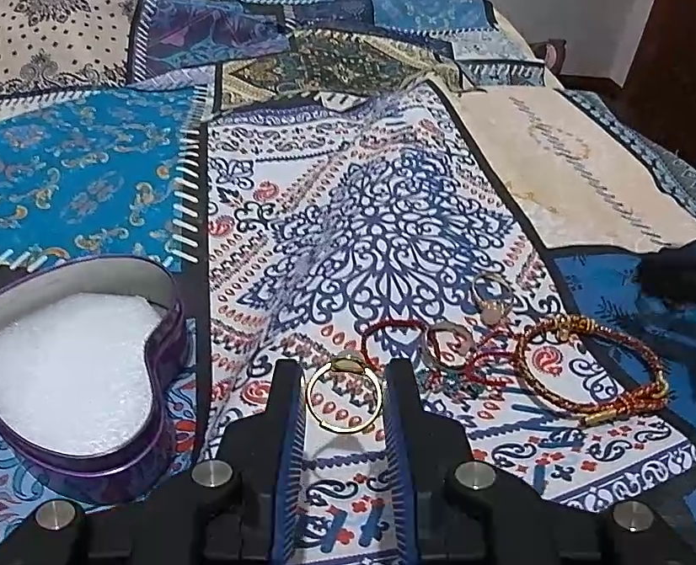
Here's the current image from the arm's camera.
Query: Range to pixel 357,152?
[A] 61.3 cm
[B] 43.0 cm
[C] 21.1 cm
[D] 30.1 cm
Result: D
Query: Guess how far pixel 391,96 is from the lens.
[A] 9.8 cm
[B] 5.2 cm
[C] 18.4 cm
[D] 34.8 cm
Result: D
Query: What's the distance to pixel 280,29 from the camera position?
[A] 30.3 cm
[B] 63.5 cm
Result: B
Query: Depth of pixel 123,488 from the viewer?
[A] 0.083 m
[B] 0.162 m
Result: B
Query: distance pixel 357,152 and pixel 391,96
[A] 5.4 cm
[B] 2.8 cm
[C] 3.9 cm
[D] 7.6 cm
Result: D
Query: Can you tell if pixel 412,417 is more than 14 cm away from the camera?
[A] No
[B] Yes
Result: A
